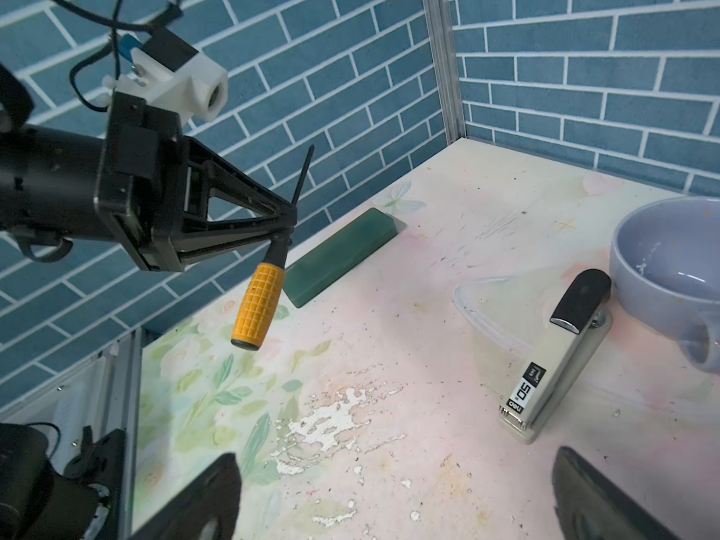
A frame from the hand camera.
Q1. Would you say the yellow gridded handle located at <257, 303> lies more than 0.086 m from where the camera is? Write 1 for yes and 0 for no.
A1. 1

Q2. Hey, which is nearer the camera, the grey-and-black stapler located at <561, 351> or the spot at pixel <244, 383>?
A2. the grey-and-black stapler located at <561, 351>

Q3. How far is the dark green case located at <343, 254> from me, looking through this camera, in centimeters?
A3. 49.3 cm

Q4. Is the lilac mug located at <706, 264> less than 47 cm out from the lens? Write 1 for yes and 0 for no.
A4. 1

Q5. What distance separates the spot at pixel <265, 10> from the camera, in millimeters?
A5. 489 mm

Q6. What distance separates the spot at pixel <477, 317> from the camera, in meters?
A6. 0.350 m

